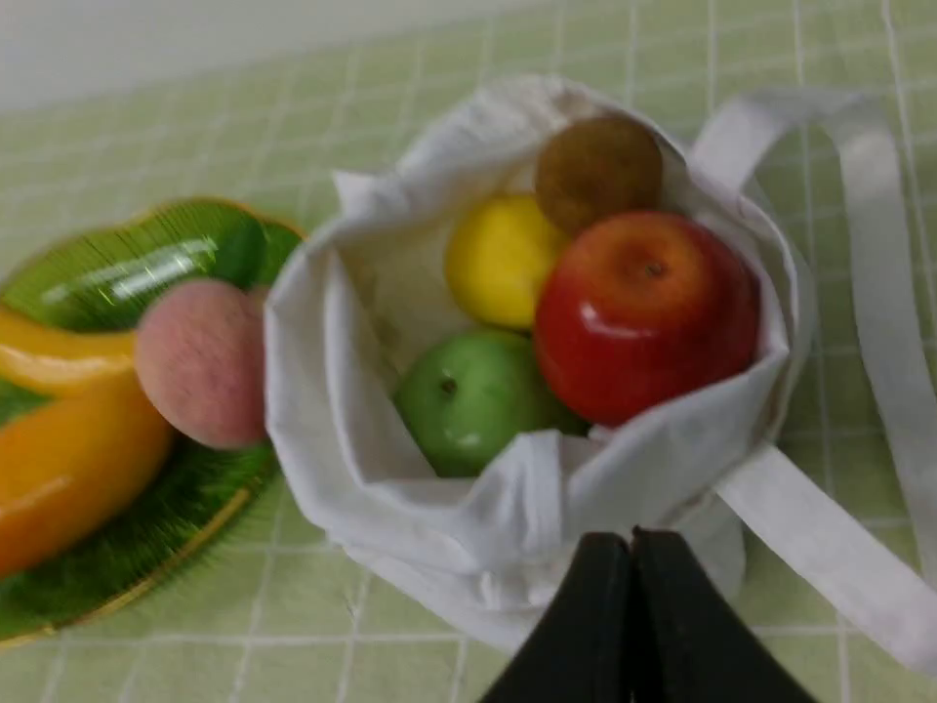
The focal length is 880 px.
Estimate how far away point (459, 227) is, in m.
0.37
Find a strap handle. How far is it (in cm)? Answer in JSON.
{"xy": [936, 621], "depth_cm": 27.0}
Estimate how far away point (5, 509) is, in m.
0.37
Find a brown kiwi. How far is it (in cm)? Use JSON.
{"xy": [597, 169], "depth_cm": 32.4}
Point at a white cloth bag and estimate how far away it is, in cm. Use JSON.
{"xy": [468, 540], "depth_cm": 26.3}
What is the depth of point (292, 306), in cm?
31.4
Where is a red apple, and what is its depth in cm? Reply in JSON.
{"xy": [649, 299], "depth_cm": 27.9}
